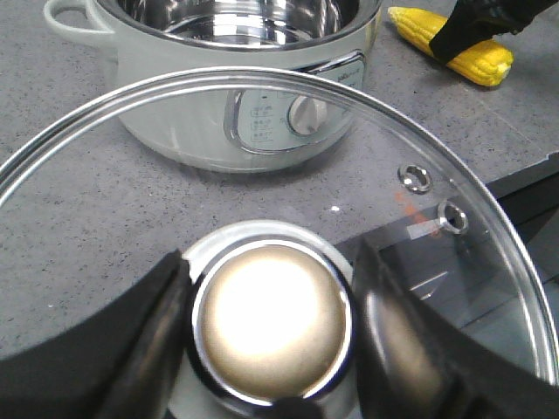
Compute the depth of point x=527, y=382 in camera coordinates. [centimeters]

6.7 centimeters

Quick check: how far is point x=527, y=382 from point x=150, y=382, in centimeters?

6.7 centimeters

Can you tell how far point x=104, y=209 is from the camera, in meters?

0.352 meters

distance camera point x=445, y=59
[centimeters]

51.4 centimeters

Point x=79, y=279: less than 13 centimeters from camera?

No

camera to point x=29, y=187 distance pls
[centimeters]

36.1 centimeters

